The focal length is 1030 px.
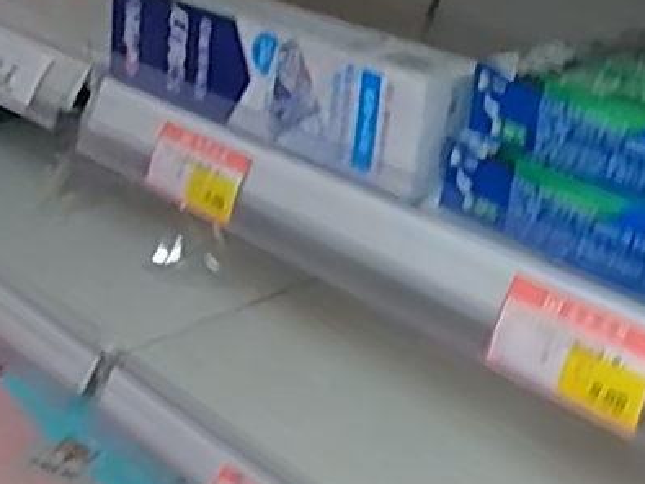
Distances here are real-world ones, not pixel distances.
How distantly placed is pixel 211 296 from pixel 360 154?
32.0cm

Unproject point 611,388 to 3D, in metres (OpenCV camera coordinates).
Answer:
(0.108, 0.055, 0.383)

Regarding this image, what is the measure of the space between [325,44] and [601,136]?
0.143 metres

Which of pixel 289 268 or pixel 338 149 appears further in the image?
pixel 289 268

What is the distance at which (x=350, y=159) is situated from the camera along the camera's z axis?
1.557 feet

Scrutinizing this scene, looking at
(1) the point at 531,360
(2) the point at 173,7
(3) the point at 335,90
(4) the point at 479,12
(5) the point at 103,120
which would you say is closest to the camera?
(1) the point at 531,360

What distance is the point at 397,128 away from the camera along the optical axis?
453mm

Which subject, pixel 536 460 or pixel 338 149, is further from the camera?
pixel 536 460

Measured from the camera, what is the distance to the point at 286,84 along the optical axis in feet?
1.608

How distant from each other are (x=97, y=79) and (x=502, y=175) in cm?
28.3

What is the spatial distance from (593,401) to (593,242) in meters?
0.060

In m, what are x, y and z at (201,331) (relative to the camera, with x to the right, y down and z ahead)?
(-0.086, 0.063, 0.748)

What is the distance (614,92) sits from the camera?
1.306 feet

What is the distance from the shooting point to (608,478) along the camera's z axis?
747mm

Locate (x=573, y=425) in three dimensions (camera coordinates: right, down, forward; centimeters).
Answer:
(18.1, 13.2, 73.9)

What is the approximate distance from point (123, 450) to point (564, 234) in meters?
0.467

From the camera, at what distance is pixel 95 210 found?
36.35 inches

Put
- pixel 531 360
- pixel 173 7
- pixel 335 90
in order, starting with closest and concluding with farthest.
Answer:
pixel 531 360, pixel 335 90, pixel 173 7

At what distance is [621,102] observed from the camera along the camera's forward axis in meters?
0.390

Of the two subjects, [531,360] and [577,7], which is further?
[577,7]

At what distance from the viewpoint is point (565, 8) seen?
88.4 cm

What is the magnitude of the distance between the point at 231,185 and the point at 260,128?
33mm

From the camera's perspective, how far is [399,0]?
32.66 inches
